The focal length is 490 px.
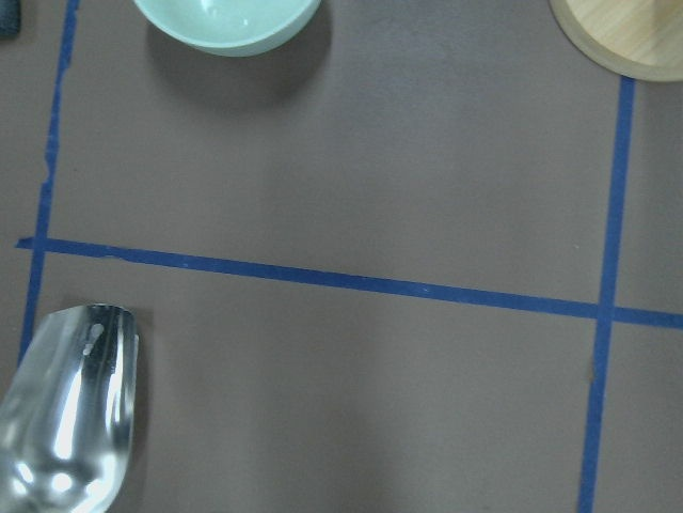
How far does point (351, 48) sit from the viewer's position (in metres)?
0.347

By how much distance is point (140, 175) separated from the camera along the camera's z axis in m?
0.357

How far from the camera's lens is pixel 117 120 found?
1.179 feet

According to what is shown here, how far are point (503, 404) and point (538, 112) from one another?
0.198m

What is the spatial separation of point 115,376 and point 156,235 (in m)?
0.101

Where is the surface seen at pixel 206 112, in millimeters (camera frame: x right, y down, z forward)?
(-98, -102, 354)

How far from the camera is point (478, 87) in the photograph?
13.33 inches

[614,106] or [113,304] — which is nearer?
[614,106]

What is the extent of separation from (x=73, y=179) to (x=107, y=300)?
3.66 inches

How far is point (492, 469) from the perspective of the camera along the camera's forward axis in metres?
0.330

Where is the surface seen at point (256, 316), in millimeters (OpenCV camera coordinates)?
(-61, 44, 347)

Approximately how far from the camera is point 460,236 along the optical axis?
0.336 metres

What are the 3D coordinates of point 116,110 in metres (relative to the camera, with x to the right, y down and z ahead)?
(-0.165, -0.105, 0.360)

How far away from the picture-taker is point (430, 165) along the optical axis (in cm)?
34.0

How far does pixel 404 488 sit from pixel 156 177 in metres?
0.278

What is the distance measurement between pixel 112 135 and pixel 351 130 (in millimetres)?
174

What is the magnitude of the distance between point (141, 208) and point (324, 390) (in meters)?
0.184

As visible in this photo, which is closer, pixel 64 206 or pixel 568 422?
pixel 568 422

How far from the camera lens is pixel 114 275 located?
35.6cm

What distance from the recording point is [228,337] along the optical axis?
0.348m
